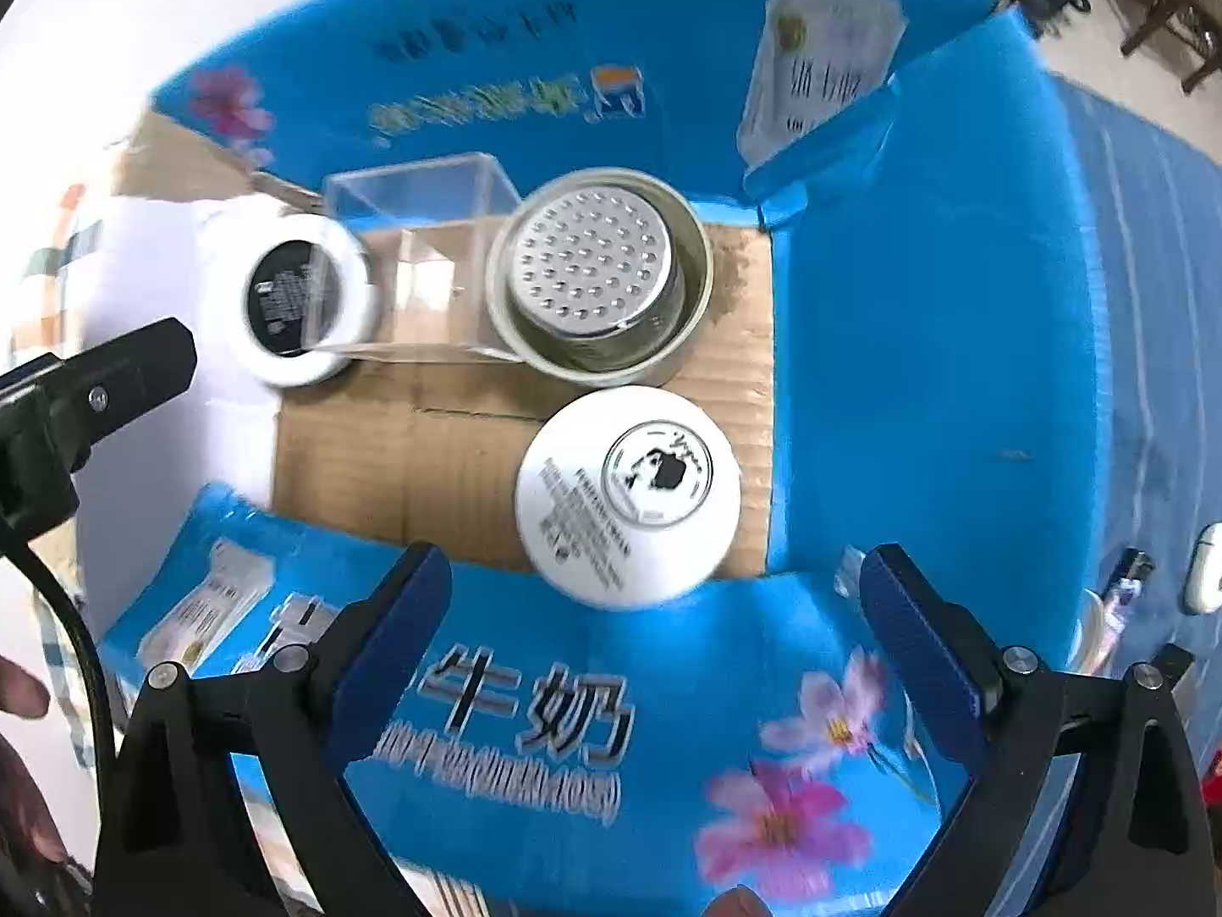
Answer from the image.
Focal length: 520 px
From the camera's viewpoint, should the white tape roll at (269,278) be moved right or left to close the sideways gap to the metal-lidded jar?
A. left B. right
Answer: B. right
If something is placed just right of the metal-lidded jar in the picture, is it on the side of the metal-lidded jar that faces the white tape roll?
A. no B. yes
Answer: A. no
